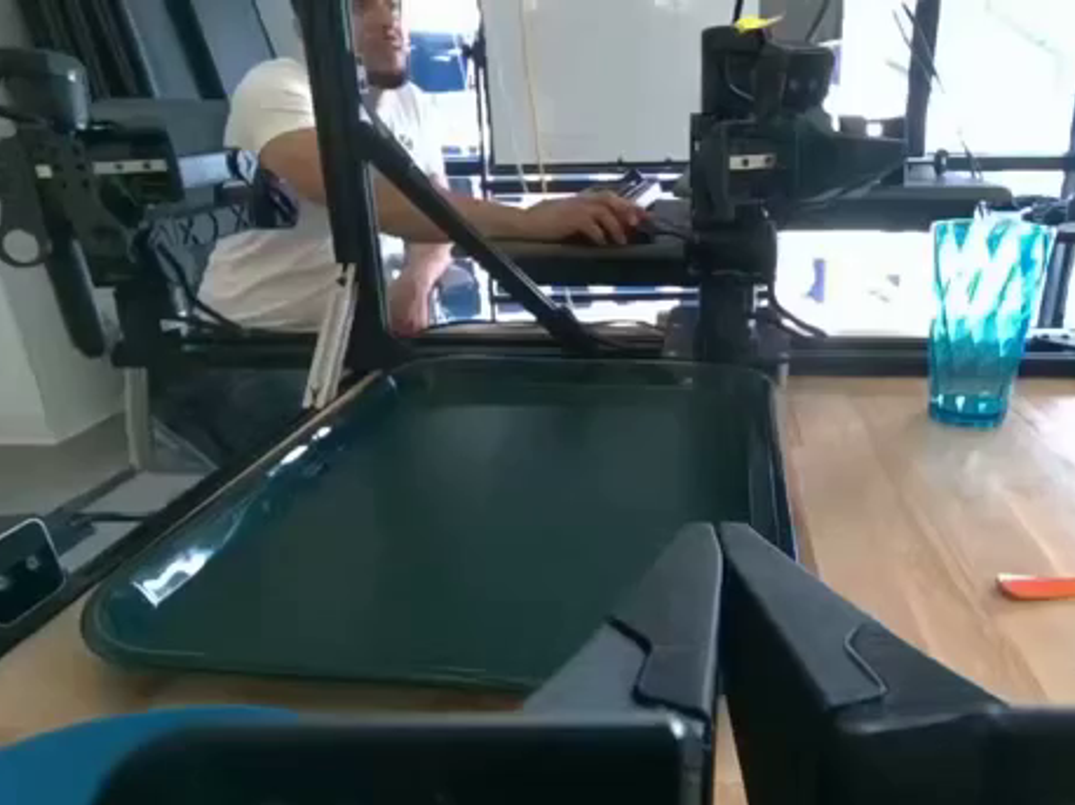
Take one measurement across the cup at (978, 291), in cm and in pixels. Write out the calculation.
True span ≈ 17.0 cm
Edges: (943, 422), (999, 216)
Apparent span = √((999 − 943)² + (422 − 216)²) = 213 px
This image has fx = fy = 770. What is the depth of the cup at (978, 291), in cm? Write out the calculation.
Distance from the camera = focal length × true span / apparent span = 770 × 17.0 / 213 = 61.5 cm
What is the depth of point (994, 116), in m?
3.338
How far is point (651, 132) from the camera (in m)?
3.136
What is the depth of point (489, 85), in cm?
313.4
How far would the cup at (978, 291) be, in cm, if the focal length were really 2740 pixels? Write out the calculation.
Distance from the camera = focal length × true span / apparent span = 2740 × 17.0 / 213 = 218.7 cm
